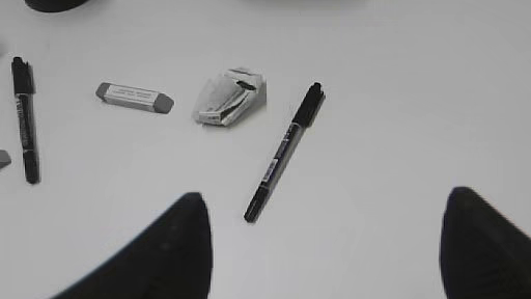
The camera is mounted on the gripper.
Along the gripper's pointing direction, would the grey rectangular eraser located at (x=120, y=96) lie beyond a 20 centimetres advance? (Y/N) Y.
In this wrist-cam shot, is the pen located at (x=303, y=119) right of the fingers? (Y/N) N.
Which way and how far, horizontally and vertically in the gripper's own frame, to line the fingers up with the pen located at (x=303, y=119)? 1.7 centimetres left, then 10.2 centimetres down.
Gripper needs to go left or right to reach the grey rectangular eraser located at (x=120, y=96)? Left.
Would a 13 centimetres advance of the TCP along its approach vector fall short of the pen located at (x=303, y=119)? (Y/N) Y.
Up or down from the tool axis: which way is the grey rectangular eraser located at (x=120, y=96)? Down.
